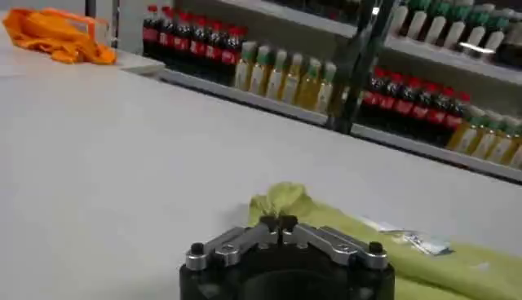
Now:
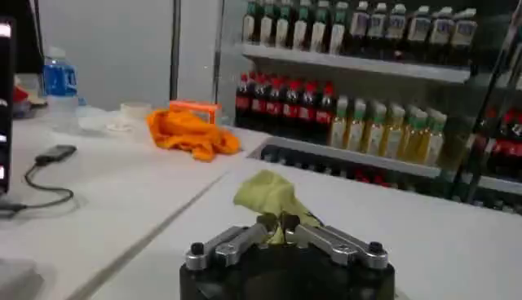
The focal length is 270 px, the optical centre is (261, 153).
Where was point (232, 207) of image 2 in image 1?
[59, 88]
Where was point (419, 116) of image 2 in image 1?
[314, 65]
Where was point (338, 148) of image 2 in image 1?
[239, 90]
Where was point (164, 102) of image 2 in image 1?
hidden
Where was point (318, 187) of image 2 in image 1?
[172, 94]
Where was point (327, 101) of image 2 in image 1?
[233, 42]
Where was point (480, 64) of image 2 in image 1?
[364, 20]
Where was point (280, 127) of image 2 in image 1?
[187, 65]
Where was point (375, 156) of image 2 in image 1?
[273, 100]
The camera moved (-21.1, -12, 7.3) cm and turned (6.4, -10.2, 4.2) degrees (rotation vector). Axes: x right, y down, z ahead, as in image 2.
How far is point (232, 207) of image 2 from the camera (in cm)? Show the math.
Same point in image 1: (59, 88)
Lens distortion: small
Without the rotation = (59, 88) rotated by (-6.4, 10.2, -4.2) degrees = (126, 136)
Parallax in x = 126 - 232 = -106 px
Pixels from centre = 126 - 261 = -135 px
Depth = (focal length * move right - pixels from centre * move ahead) / parallax = (270 * (-21.1) - (-135) * 7.3) / (-106) = (-5697 - (-985.5)) / (-106) = -4711.5 / (-106) = 44.4 cm
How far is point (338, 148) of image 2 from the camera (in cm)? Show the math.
Same point in image 1: (239, 90)
Lens distortion: small
Without the rotation = (239, 90) rotated by (-6.4, 10.2, -4.2) degrees = (284, 121)
Parallax in x = 284 - 338 = -54 px
Pixels from centre = 284 - 261 = 23 px
Depth = (focal length * move right - pixels from centre * move ahead) / parallax = (270 * (-21.1) - 23 * 7.3) / (-54) = (-5697 - 167.9) / (-54) = -5864.9 / (-54) = 108.6 cm
